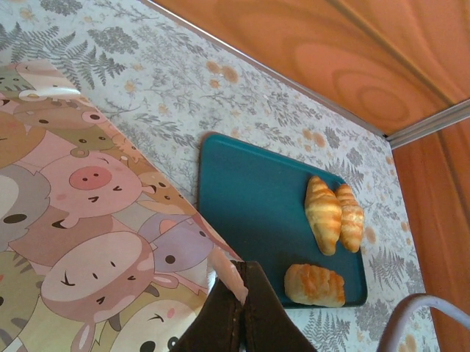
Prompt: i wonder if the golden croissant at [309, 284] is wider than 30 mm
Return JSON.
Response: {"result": true}

